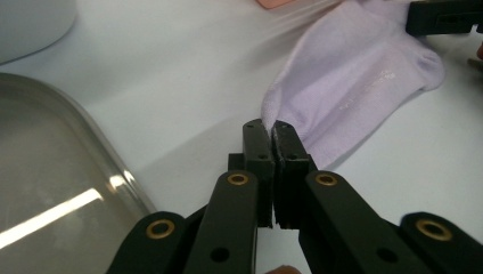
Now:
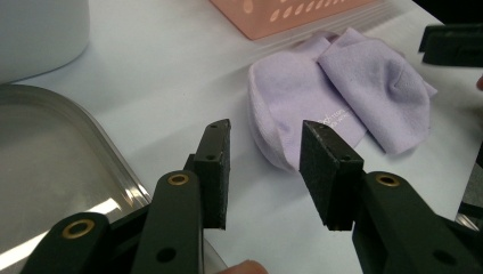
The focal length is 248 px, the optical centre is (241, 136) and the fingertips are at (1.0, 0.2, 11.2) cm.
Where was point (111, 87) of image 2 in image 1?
[104, 71]
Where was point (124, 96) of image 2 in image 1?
[120, 81]
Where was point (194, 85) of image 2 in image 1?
[201, 66]
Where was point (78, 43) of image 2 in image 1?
[65, 18]
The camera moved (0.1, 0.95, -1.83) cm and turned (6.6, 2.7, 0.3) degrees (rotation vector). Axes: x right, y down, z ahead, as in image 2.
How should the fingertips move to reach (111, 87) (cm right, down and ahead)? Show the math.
Same point in image 1: (104, 71)
Lens distortion: small
Without the rotation = (104, 71) rotated by (-6.6, -2.7, -0.3) degrees = (91, 100)
Disparity in x = 91 - 111 = -20 px
Pixels from centre = 91 - 241 = -150 px
Depth = (focal length * move right - pixels from centre * move ahead) / disparity = (248 * 0.1 - (-150) * (-1.83)) / (-20) = (24.8 - 274.5) / (-20) = -249.7 / (-20) = 12.5 cm
Right of the camera = (x - centre x) * depth / focal length = (111 - 241) * 12.5 / 248 = -6.6 cm
Down from the camera = (y - centre y) * depth / focal length = (87 - 136) * 12.5 / 248 = -2.5 cm
From the fingertips = (right, down, depth) - fingertips = (-6.6, -2.5, 12.5) - (1.0, 0.2, 11.2) = (-7.6, -2.7, 1.3) cm
Between the fingers? no
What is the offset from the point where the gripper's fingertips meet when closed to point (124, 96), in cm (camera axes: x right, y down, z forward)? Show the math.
Same point in image 1: (120, 81)
Lens distortion: small
Without the rotation = (120, 81) rotated by (-6.6, -2.7, -0.3) degrees = (107, 110)
Disparity in x = 107 - 124 = -17 px
Pixels from centre = 107 - 241 = -134 px
Depth = (focal length * move right - pixels from centre * move ahead) / disparity = (248 * 0.1 - (-134) * (-1.83)) / (-17) = (24.8 - 245.22) / (-17) = -220.42 / (-17) = 13.0 cm
Right of the camera = (x - centre x) * depth / focal length = (124 - 241) * 13.0 / 248 = -6.1 cm
Down from the camera = (y - centre y) * depth / focal length = (96 - 136) * 13.0 / 248 = -2.1 cm
From the fingertips = (right, down, depth) - fingertips = (-6.1, -2.1, 13.0) - (1.0, 0.2, 11.2) = (-7.1, -2.3, 1.8) cm
Between the fingers? no
